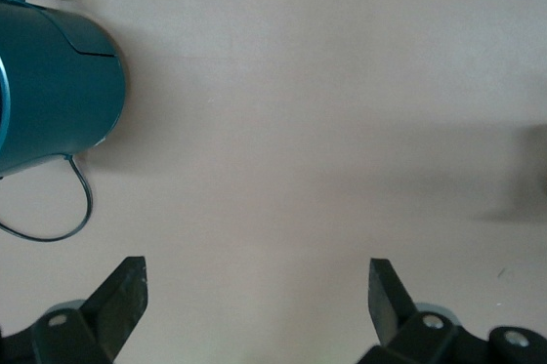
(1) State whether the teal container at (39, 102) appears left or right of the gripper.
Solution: Left.
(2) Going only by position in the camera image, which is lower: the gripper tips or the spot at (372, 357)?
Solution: The spot at (372, 357).
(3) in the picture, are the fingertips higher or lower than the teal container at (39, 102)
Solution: Lower.
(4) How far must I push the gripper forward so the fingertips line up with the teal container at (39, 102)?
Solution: Roughly 10 inches.
